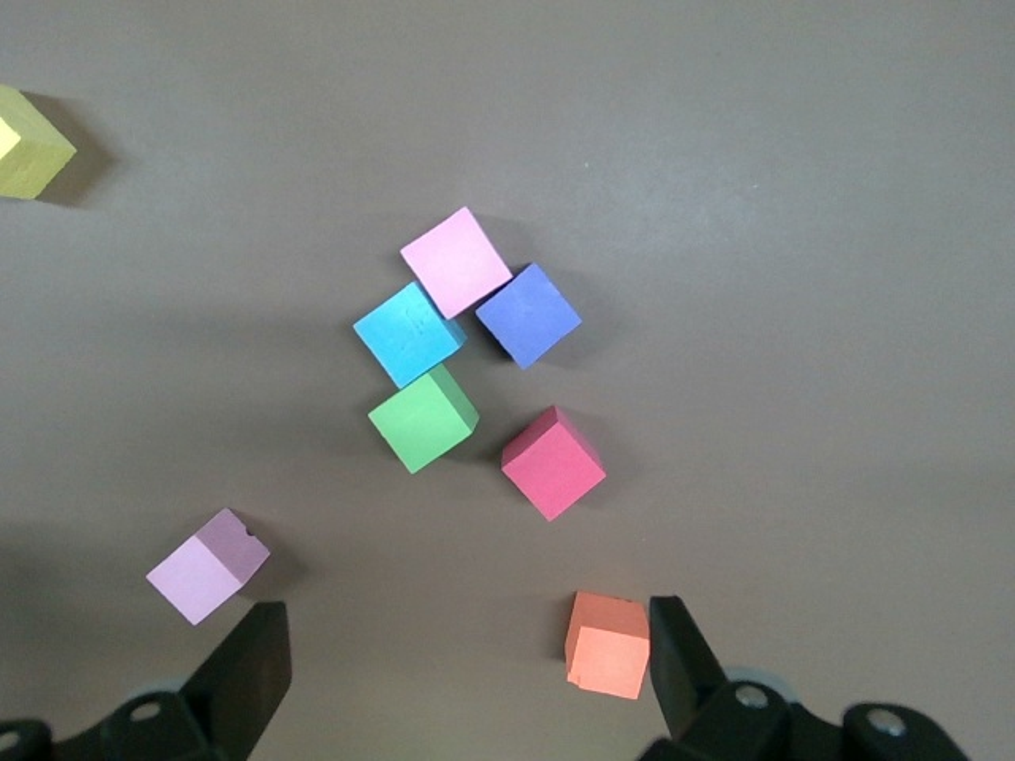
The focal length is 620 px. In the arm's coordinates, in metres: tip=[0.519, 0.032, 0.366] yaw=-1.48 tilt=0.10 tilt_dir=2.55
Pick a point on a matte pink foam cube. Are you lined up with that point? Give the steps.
Matte pink foam cube: pixel (551, 460)
Where the gripper would land: (520, 369)
Gap right in the picture ≈ 0.025 m
Gap up in the picture ≈ -0.063 m
Picture right, in the arm's axes = (cos(yaw), sin(yaw)) = (cos(-1.48), sin(-1.48)) = (0.091, -0.996)
Picture up, in the arm's axes = (-sin(yaw), cos(yaw)) = (0.996, 0.091)
Move = gap right × picture right + gap up × picture up = 0.025 × (0.091, -0.996) + (-0.063) × (0.996, 0.091) = (-0.060, -0.031) m
Target = tip + move = (0.519, 0.032) + (-0.060, -0.031) = (0.459, 0.001) m
Distance to move = √((-0.060)² + (-0.031)²) = 0.068 m
Lined up (within 0.02 m)? 0.068 ≥ 0.02, so no
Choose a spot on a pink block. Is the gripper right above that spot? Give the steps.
Pink block: pixel (455, 262)
Where the gripper would land: (520, 369)
Gap right in the picture ≈ -0.045 m
Gap up in the picture ≈ 0.091 m
Picture right, in the arm's axes = (cos(yaw), sin(yaw)) = (cos(-1.48), sin(-1.48)) = (0.091, -0.996)
Picture up, in the arm's axes = (-sin(yaw), cos(yaw)) = (0.996, 0.091)
Move = gap right × picture right + gap up × picture up = -0.045 × (0.091, -0.996) + 0.091 × (0.996, 0.091) = (0.087, 0.053) m
Target = tip + move = (0.519, 0.032) + (0.087, 0.053) = (0.606, 0.085) m
Distance to move = √(0.087² + 0.053²) = 0.102 m
Lined up (within 0.02 m)? 0.102 ≥ 0.02, so no
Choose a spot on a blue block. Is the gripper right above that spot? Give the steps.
Blue block: pixel (406, 333)
Where the gripper would land: (520, 369)
Gap right in the picture ≈ -0.085 m
Gap up in the picture ≈ 0.039 m
Picture right, in the arm's axes = (cos(yaw), sin(yaw)) = (cos(-1.48), sin(-1.48)) = (0.091, -0.996)
Picture up, in the arm's axes = (-sin(yaw), cos(yaw)) = (0.996, 0.091)
Move = gap right × picture right + gap up × picture up = -0.085 × (0.091, -0.996) + 0.039 × (0.996, 0.091) = (0.031, 0.088) m
Target = tip + move = (0.519, 0.032) + (0.031, 0.088) = (0.550, 0.120) m
Distance to move = √(0.031² + 0.088²) = 0.093 m
Lined up (within 0.02 m)? 0.093 ≥ 0.02, so no
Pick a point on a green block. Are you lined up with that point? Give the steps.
Green block: pixel (432, 416)
Where the gripper would land: (520, 369)
Gap right in the picture ≈ -0.067 m
Gap up in the picture ≈ -0.026 m
Picture right, in the arm's axes = (cos(yaw), sin(yaw)) = (cos(-1.48), sin(-1.48)) = (0.091, -0.996)
Picture up, in the arm's axes = (-sin(yaw), cos(yaw)) = (0.996, 0.091)
Move = gap right × picture right + gap up × picture up = -0.067 × (0.091, -0.996) + (-0.026) × (0.996, 0.091) = (-0.032, 0.064) m
Target = tip + move = (0.519, 0.032) + (-0.032, 0.064) = (0.487, 0.096) m
Distance to move = √((-0.032)² + 0.064²) = 0.072 m
Lined up (within 0.02 m)? 0.072 ≥ 0.02, so no
